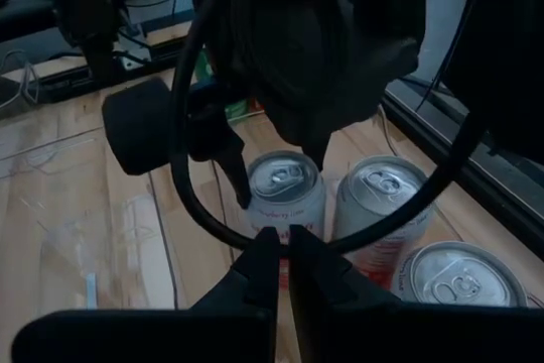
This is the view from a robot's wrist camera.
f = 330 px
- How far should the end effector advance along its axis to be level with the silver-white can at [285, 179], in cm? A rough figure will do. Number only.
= 13
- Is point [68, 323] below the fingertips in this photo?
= yes
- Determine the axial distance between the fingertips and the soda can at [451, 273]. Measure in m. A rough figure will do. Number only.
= 0.06
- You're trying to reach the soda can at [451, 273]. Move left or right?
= right
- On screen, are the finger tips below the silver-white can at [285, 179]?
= yes
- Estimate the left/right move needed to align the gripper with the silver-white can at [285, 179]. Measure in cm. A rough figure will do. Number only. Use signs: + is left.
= -2
